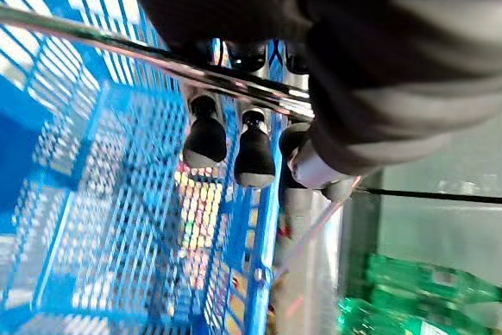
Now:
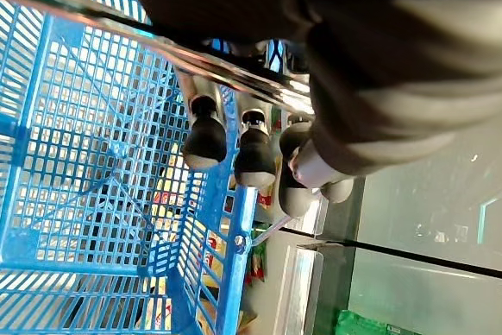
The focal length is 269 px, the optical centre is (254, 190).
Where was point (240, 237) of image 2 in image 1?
moved
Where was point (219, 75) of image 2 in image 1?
on the gripper
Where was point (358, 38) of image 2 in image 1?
on the gripper
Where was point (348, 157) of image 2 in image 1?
on the gripper
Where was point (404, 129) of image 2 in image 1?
on the gripper
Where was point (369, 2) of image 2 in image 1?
on the gripper
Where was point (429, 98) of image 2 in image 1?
on the gripper
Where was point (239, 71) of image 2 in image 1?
moved
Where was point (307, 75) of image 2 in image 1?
on the gripper
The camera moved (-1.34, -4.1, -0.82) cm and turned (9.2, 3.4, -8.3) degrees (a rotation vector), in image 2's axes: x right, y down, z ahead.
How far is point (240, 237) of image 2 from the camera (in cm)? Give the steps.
Same point in image 1: it moved, so can't triangulate
Depth by eye ≈ 22.9 cm
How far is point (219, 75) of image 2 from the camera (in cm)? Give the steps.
Same point in image 1: it moves with the camera, so can't triangulate
Depth by eye ≈ 10.3 cm
